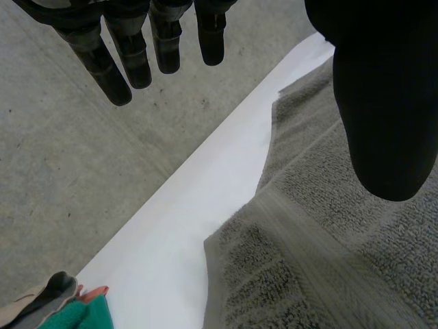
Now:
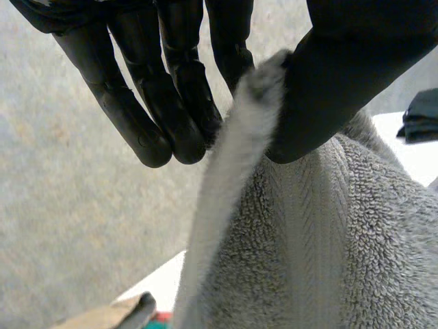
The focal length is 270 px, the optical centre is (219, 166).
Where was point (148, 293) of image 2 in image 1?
[64, 273]
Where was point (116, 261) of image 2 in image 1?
[39, 257]
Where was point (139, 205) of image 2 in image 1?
[52, 183]
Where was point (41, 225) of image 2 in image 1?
out of view
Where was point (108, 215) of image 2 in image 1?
[11, 203]
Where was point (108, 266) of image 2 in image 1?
[29, 266]
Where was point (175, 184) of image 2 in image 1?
[92, 149]
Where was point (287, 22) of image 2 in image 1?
out of view
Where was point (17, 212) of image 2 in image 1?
out of view
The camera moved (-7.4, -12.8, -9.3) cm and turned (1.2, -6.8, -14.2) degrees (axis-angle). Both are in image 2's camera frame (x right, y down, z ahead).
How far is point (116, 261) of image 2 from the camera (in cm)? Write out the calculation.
In image 1: (39, 257)
Lens distortion: small
Corrected for the turn = (39, 257) rotated by (-1.2, 6.8, 14.2) degrees = (65, 216)
Shift in x = 65 - 116 = -51 px
Pixels from centre = 65 - 219 = -154 px
Depth = (focal length * move right - pixels from centre * move ahead) / shift = (270 * (-7.4) - (-154) * (-9.3)) / (-51) = (-1998 - 1432.2) / (-51) = -3430.2 / (-51) = 67.3 cm
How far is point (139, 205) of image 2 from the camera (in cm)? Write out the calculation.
In image 1: (52, 183)
Lens distortion: small
Corrected for the turn = (52, 183) rotated by (-1.2, 6.8, 14.2) degrees = (93, 152)
Shift in y = 152 - 205 = -53 px
Pixels from centre = 152 - 166 = -14 px
Depth = (focal length * move down - pixels from centre * move ahead) / shift = (270 * (-12.8) - (-14) * (-9.3)) / (-53) = (-3456 - 130.2) / (-53) = -3586.2 / (-53) = 67.7 cm
